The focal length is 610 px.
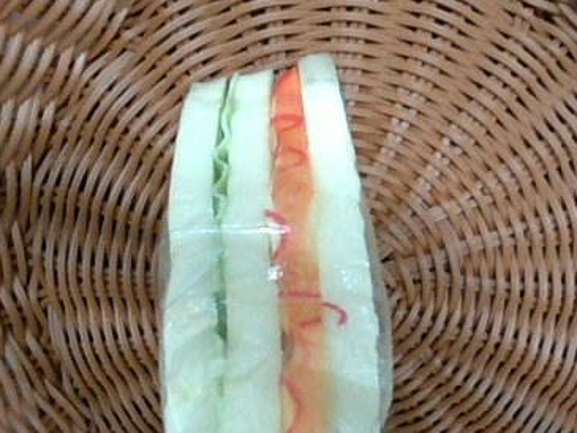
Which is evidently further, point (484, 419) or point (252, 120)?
point (484, 419)

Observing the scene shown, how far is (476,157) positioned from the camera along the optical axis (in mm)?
204

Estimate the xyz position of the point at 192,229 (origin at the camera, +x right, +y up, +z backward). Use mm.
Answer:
(-23, -3, -152)

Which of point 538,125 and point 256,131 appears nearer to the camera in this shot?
point 256,131

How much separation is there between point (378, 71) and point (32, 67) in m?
0.109

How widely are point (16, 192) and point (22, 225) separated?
0.013 metres

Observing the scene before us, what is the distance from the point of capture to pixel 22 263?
22.1 cm

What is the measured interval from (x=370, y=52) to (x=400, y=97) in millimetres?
17

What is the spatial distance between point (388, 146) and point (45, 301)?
133 millimetres

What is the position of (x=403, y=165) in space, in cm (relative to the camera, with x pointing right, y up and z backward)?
(3.9, 1.7, -20.8)

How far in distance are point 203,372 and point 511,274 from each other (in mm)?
121

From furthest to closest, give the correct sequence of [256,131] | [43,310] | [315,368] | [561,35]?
[43,310]
[561,35]
[256,131]
[315,368]

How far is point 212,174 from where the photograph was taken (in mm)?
160

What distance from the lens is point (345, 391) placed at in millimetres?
133

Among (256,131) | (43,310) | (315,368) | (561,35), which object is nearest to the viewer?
(315,368)

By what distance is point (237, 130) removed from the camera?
16.6 centimetres

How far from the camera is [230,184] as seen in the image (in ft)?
0.514

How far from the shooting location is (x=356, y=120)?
8.22 inches

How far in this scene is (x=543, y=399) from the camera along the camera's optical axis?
0.690 ft

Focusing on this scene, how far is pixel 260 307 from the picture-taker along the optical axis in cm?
14.0

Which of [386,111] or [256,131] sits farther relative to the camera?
[386,111]

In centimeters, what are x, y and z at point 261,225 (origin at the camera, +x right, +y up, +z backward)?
(-0.6, -0.2, -14.9)

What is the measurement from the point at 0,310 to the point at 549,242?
0.191m
